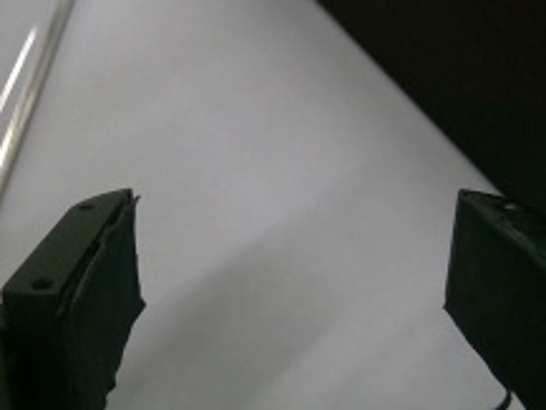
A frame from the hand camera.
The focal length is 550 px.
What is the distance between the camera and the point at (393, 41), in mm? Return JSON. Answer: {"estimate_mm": 154}
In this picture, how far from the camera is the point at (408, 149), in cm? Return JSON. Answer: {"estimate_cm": 15.7}
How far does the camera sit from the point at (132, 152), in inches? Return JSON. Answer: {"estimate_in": 5.8}
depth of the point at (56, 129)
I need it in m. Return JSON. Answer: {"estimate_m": 0.147}
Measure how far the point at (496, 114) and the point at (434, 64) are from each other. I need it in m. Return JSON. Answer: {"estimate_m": 0.021}
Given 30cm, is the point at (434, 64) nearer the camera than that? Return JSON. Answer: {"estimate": true}
